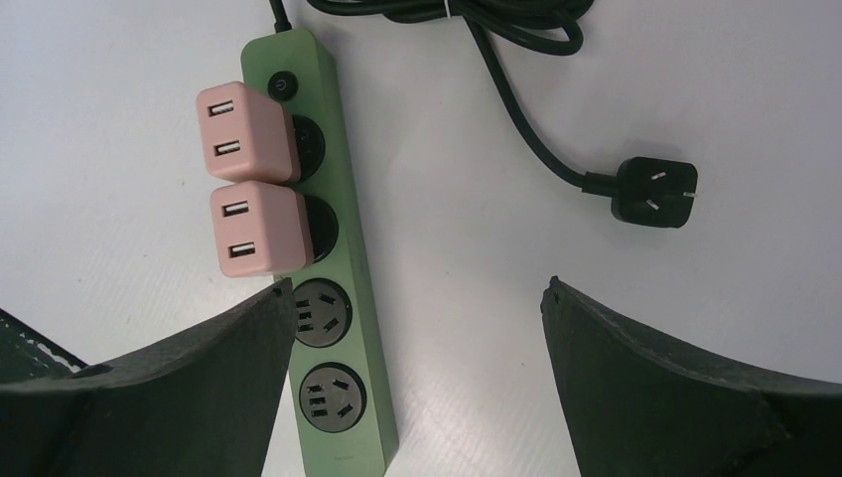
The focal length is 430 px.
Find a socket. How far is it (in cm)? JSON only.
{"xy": [332, 392], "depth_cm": 22.2}
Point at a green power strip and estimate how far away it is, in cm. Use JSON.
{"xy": [346, 452], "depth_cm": 22.3}
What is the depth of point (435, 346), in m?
0.246
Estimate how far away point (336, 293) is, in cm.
22.3
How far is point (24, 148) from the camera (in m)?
0.289
